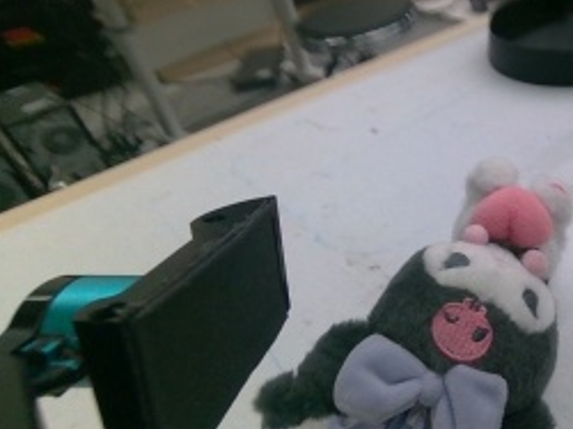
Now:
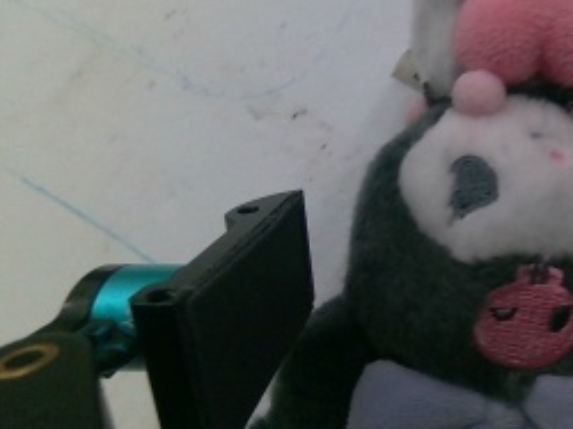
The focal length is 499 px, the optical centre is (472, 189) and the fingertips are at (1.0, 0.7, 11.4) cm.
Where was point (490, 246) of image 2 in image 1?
[455, 282]
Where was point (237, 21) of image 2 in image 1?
[361, 217]
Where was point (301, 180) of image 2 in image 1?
[359, 300]
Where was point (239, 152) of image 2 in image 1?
[329, 278]
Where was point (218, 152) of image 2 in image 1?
[316, 275]
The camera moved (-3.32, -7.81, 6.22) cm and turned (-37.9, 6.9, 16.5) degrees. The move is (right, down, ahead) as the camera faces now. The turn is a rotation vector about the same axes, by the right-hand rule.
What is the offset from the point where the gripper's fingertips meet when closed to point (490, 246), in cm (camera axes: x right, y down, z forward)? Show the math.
In image 1: (455, 282)
Lens distortion: small
With the camera's turn undone = (455, 282) rotated by (37.9, -6.9, -16.5) degrees = (366, -54)
Shift in y = -54 − 246 = -300 px
Pixels from centre = -54 − 189 = -243 px
Depth = (focal length × move down − pixels from centre × move ahead) / shift = (499 × (-7.81) − (-243) × 6.22) / (-300) = (-3897.19 − (-1511.46)) / (-300) = -2385.73 / (-300) = 8.0 cm
Right of the camera = (x − centre x) × depth / focal length = (490 − 472) × 8.0 / 499 = 0.3 cm
Down from the camera = (y − centre y) × depth / focal length = (246 − 189) × 8.0 / 499 = 0.9 cm
Offset = (right, down, depth) − fingertips = (0.3, 0.9, 8.0) − (1.0, 0.7, 11.4) = (-0.7, 0.2, -3.4) cm
If I closed now, would that point be between the fingertips? maybe
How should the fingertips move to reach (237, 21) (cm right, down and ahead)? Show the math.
In image 1: (361, 217)
Lens distortion: small
With the camera's turn undone = (361, 217) rotated by (37.9, -6.9, -16.5) degrees = (227, -104)
Shift in y = -104 − 21 = -125 px
Pixels from centre = -104 − 189 = -293 px
Depth = (focal length × move down − pixels from centre × move ahead) / shift = (499 × (-7.81) − (-293) × 6.22) / (-125) = (-3897.19 − (-1822.46)) / (-125) = -2074.73 / (-125) = 16.6 cm
Right of the camera = (x − centre x) × depth / focal length = (237 − 472) × 16.6 / 499 = -7.8 cm
Down from the camera = (y − centre y) × depth / focal length = (21 − 189) × 16.6 / 499 = -5.6 cm
Offset = (right, down, depth) − fingertips = (-7.8, -5.6, 16.6) − (1.0, 0.7, 11.4) = (-8.8, -6.3, 5.2) cm
If I closed now, would that point be between the fingertips? no
